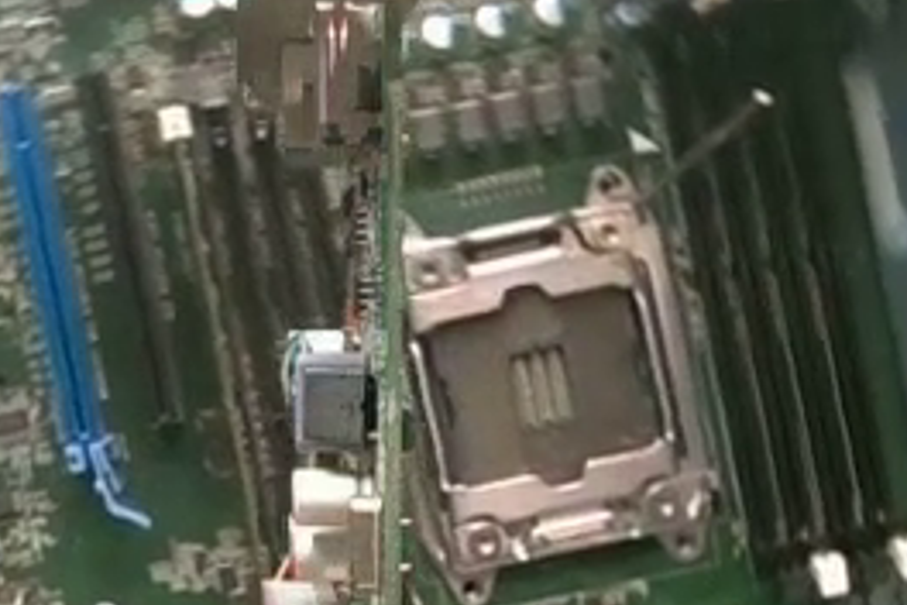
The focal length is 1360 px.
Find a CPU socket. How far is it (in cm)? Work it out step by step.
Position in the image: (558, 397)
Edge pixels: (510, 225), (579, 551)
Size in the image = sqrt((579 - 510)^2 + (551 - 225)^2) = 333 px
Physical size ≈ 8.4 cm
Depth = focal length * physical size / size in the image = 1360 * 8.4 / 333 = 34.3 cm
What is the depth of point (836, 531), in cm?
34.0
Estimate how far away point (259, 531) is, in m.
0.343
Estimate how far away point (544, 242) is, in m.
0.343
